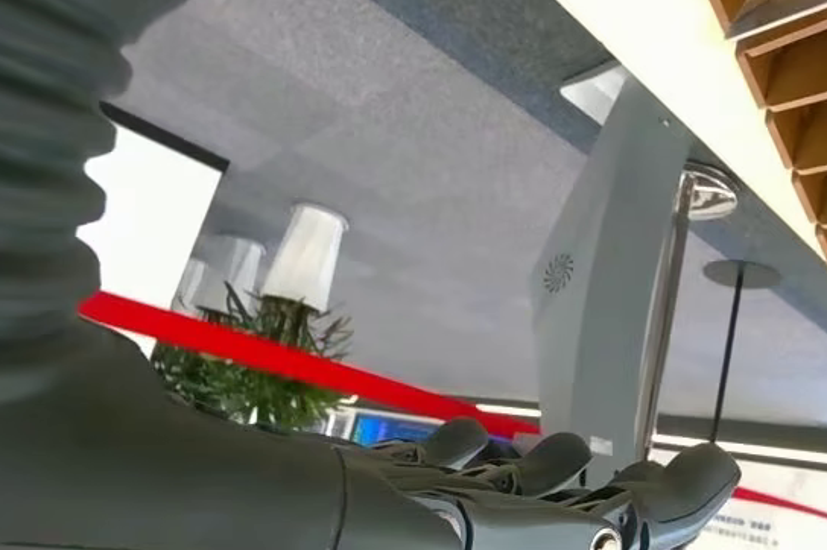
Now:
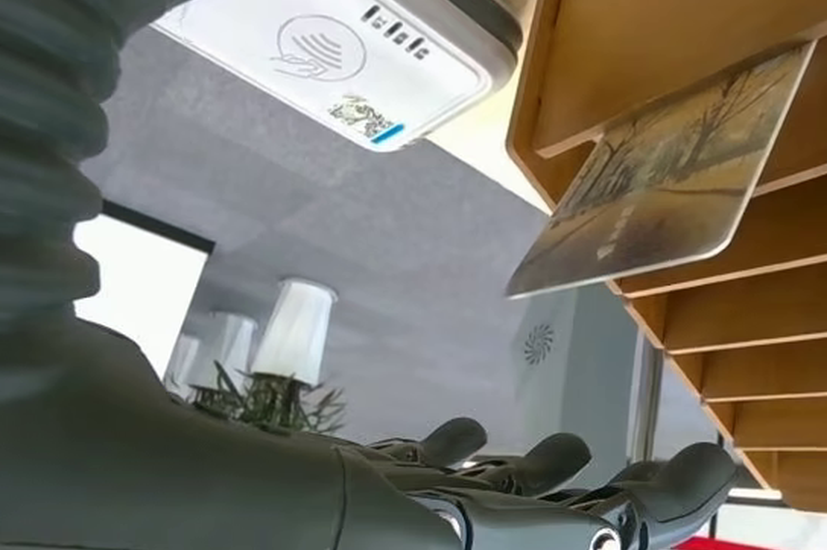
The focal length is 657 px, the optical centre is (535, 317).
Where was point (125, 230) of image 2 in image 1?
[139, 142]
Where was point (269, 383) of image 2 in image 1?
[279, 306]
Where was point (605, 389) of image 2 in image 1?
[623, 320]
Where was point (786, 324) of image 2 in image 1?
out of view
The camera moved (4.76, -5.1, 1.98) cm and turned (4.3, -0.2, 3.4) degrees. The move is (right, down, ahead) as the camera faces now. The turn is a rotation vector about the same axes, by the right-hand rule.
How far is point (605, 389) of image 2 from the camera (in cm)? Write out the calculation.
In image 1: (623, 320)
Lens distortion: small
Without the rotation = (623, 320) rotated by (-4.3, 0.2, -3.4) degrees = (627, 364)
Parallax in y = 364 - 389 = -25 px
Pixels from centre = 364 - 317 = 47 px
Depth = (focal length × move down - pixels from centre × move ahead) / parallax = (657 × (-5.1) - 47 × 1.98) / (-25) = (-3350.7 - 93.06) / (-25) = -3443.76 / (-25) = 137.8 cm
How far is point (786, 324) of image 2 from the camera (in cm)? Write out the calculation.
In image 1: out of view, so can't triangulate
Depth ≈ 18.5 cm
